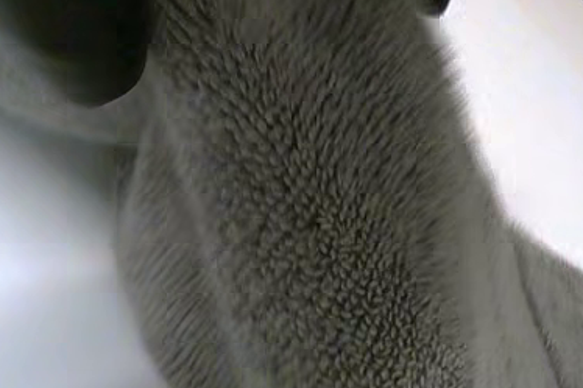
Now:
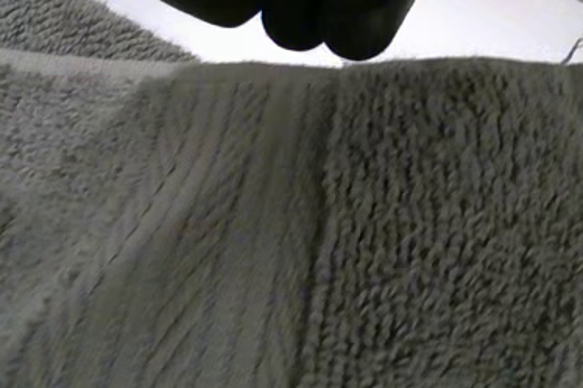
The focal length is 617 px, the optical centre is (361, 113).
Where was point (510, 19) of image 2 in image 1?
out of view
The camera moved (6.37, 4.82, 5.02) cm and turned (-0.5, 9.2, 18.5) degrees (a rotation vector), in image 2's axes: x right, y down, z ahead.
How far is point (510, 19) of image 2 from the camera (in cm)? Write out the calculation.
Same point in image 1: out of view, so can't triangulate
Depth by eye ≈ 50.4 cm
